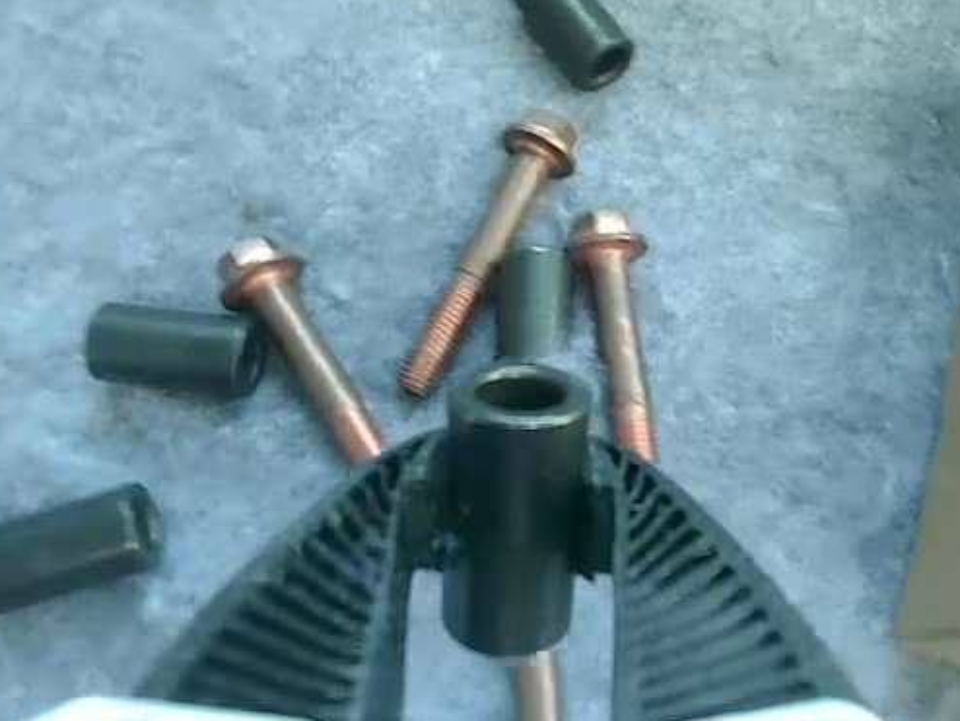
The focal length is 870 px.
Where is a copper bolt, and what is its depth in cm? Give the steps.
Location: (257, 273)
Endpoints: (234, 245), (378, 426)
Apparent size = √((378 − 234)² + (426 − 245)²) = 231 px
True size ≈ 5.2 cm
Depth = focal length × true size ÷ apparent size = 870 × 5.2 ÷ 231 = 19.6 cm
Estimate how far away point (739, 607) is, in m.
0.090
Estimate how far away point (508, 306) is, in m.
0.194
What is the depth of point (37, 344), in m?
0.203
